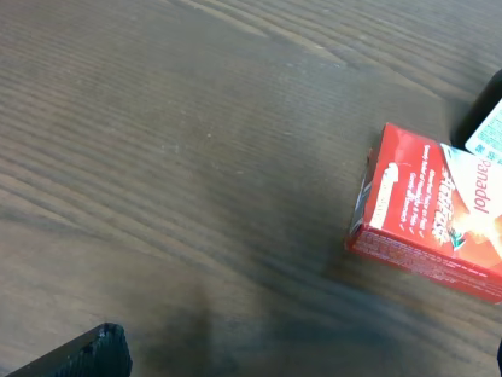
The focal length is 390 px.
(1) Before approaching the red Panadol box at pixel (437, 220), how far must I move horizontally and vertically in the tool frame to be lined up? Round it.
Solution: In the end effector's frame, pointing the fingers straight at the red Panadol box at pixel (437, 220) calls for a shift of 7 centimeters right and 2 centimeters down.
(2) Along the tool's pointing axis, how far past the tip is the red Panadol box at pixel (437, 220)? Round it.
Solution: I'd say 10 centimeters.
